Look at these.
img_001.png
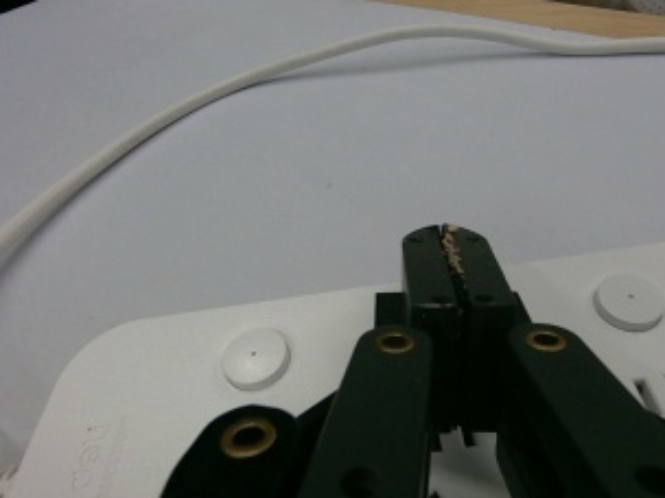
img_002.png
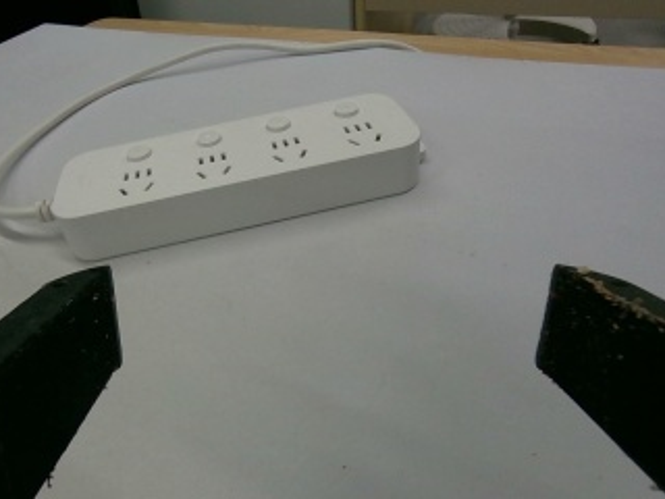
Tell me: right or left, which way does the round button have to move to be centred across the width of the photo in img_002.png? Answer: Right
